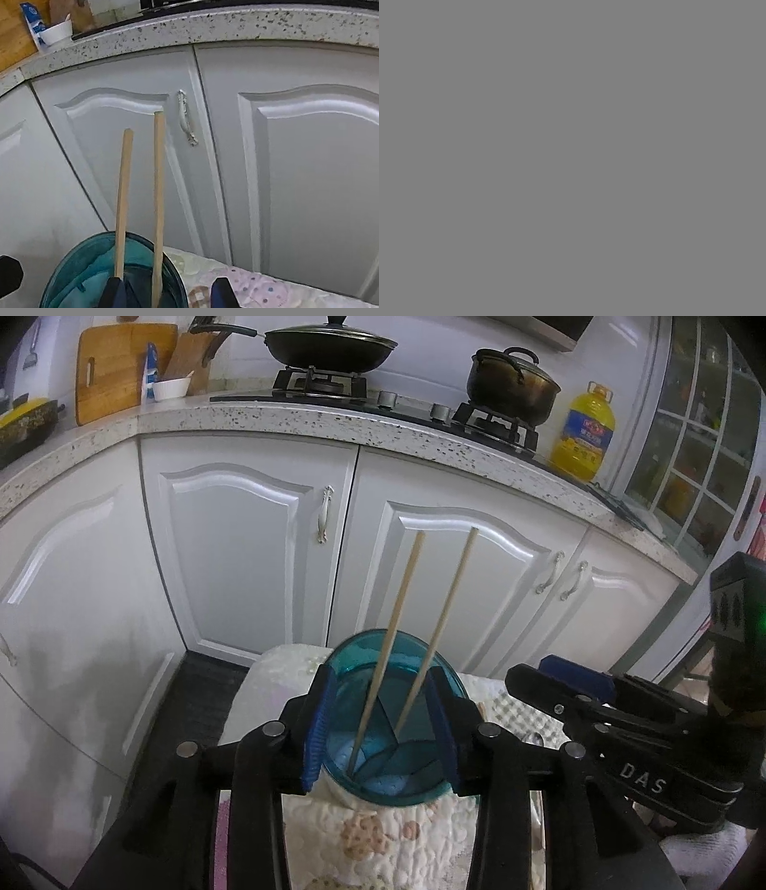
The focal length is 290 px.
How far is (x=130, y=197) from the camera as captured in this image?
746 millimetres

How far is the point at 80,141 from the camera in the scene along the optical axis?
68.8 centimetres

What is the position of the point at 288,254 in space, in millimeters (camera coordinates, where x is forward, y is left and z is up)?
(593, -231, -218)

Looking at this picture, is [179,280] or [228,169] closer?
[179,280]

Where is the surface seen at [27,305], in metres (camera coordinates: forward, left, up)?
(0.633, 0.461, -0.411)

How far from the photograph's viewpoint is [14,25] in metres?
0.79

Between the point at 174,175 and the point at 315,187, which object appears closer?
the point at 315,187

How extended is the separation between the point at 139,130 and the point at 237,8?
316 millimetres

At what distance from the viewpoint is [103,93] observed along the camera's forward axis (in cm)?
55.4

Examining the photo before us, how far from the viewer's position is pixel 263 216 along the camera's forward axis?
1.860 feet

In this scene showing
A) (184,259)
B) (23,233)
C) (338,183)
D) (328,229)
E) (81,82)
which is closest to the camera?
(184,259)

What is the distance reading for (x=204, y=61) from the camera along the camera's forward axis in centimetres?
42.9

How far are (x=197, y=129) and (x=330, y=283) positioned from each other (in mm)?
476

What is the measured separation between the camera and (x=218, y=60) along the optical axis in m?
0.42

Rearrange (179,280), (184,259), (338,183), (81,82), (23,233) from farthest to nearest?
(23,233)
(81,82)
(338,183)
(184,259)
(179,280)

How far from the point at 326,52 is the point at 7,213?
736 mm

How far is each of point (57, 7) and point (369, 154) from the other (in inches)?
39.57

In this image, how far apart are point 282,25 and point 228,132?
218 millimetres

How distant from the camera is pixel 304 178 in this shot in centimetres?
46.6

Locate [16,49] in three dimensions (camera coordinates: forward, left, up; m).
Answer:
(0.813, 0.573, 0.394)

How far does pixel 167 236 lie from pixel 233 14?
0.62m

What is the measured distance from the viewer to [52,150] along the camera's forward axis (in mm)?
718

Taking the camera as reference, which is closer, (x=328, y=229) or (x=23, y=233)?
(x=328, y=229)
